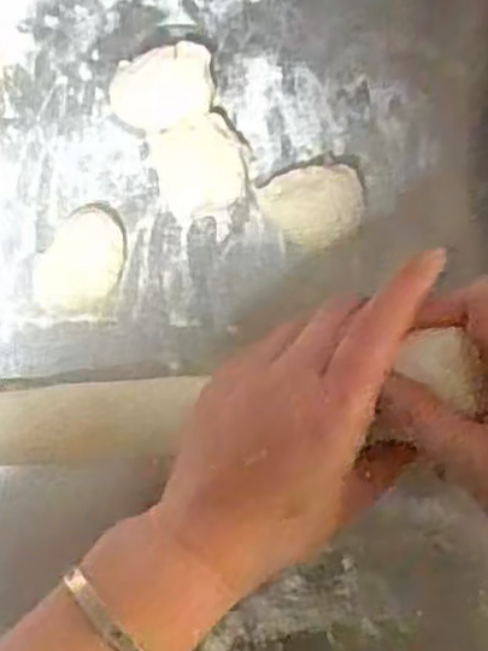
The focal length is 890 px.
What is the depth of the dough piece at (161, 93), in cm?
44.6
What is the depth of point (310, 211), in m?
0.436
